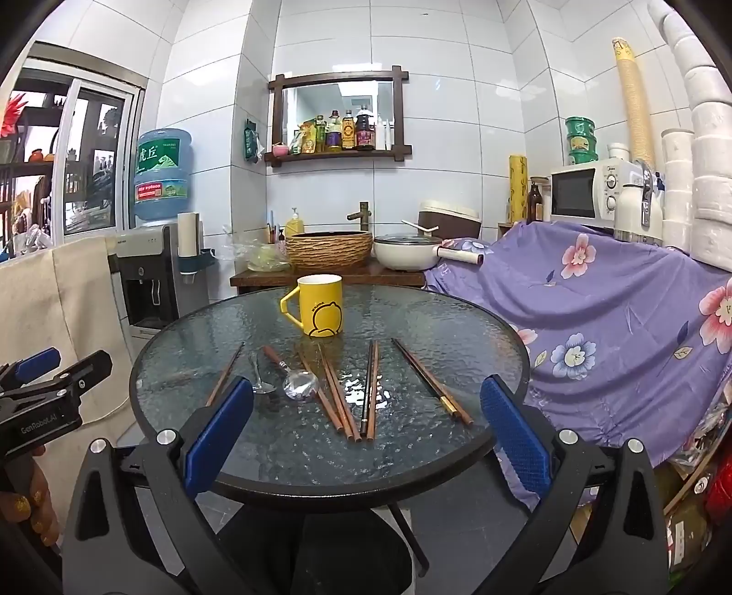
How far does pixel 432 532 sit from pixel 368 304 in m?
0.766

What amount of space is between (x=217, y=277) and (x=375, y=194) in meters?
0.901

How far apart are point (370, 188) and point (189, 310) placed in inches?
42.13

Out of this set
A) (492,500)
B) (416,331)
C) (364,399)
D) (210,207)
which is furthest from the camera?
(210,207)

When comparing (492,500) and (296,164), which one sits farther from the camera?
(296,164)

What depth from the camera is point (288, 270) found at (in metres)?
1.164

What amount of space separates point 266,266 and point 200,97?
0.927 metres

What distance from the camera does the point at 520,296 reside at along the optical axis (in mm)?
805

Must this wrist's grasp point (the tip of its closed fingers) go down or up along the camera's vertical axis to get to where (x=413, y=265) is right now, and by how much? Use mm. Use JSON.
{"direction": "up", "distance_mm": 150}

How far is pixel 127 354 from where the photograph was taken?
3.046 feet

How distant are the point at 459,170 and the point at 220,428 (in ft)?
5.177

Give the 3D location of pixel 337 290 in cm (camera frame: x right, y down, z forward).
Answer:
(-5.2, -0.9, 52.8)

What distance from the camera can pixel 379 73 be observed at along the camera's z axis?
118.7cm

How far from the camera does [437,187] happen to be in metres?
1.401

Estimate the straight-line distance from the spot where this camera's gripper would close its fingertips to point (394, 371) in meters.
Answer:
0.292

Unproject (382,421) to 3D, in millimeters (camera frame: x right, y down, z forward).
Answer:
(20, 144, 300)

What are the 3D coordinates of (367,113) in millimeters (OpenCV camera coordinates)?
(9, -915, 1211)

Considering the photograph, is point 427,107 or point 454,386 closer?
point 454,386

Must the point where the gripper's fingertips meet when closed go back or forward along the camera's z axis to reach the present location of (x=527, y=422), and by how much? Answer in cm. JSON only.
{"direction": "back", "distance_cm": 5.5}

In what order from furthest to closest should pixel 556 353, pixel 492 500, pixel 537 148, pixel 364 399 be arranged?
1. pixel 537 148
2. pixel 492 500
3. pixel 556 353
4. pixel 364 399

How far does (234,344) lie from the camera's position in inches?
19.57

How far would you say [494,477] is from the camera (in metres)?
0.811

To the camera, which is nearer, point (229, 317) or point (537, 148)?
point (229, 317)

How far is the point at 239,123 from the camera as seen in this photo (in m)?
1.024

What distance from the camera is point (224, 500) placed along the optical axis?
2.410 feet

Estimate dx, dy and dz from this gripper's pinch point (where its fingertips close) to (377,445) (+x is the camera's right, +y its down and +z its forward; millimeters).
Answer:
(11, 119, 133)

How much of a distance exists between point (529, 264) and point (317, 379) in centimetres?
94.6
